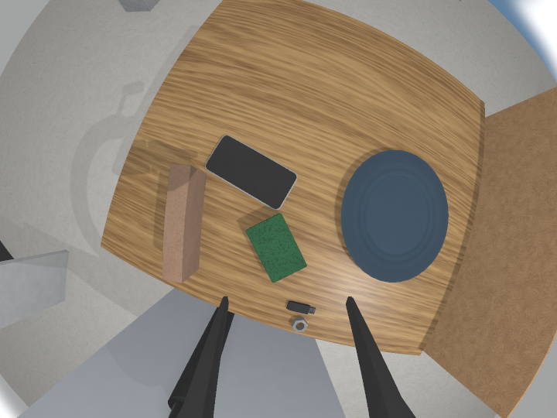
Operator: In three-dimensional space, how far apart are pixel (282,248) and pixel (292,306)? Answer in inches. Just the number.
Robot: 4.7
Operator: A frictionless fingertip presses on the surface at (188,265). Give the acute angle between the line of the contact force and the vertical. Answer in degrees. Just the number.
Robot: 90
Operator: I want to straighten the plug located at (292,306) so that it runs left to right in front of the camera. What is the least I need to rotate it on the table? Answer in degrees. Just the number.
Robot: 17
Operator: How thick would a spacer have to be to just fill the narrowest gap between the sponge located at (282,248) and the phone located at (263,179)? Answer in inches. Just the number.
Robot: 0.2
